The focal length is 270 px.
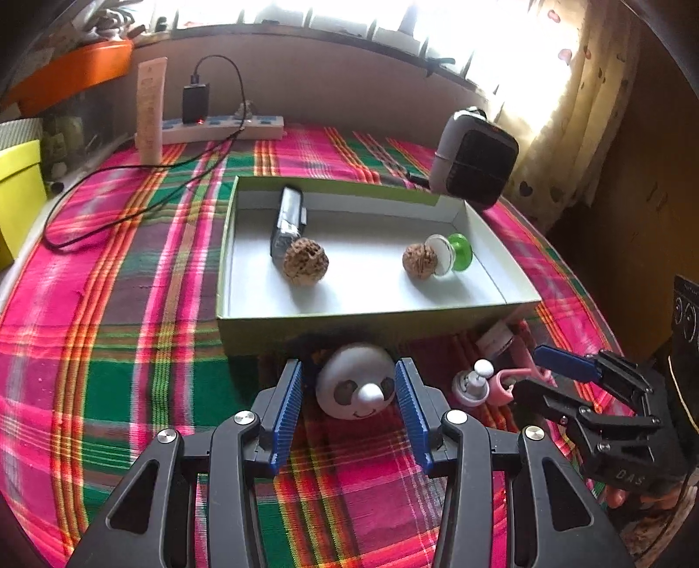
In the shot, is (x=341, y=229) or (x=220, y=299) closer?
(x=220, y=299)

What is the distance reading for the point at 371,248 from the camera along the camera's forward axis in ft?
0.736

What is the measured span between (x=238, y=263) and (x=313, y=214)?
0.293ft

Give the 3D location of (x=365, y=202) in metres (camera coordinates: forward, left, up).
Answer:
(0.246, -0.016, 0.090)

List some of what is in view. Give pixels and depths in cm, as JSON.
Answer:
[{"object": "pink-and-green plaid cloth", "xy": [131, 350], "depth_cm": 11.8}]

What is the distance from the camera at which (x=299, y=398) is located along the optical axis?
0.108 metres

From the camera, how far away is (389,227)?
25.1 cm

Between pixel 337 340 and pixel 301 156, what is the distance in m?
0.296

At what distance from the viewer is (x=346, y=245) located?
0.715 ft

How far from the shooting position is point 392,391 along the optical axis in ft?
0.433

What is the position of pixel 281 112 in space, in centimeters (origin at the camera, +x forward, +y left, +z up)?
(45.0, 14.0, 38.3)

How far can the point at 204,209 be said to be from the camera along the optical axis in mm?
208

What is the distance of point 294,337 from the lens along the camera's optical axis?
5.20 inches

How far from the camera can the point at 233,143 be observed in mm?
314

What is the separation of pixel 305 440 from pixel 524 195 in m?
0.860

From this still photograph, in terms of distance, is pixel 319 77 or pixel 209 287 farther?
pixel 319 77

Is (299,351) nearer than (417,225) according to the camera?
Yes

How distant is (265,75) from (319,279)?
1.633 ft
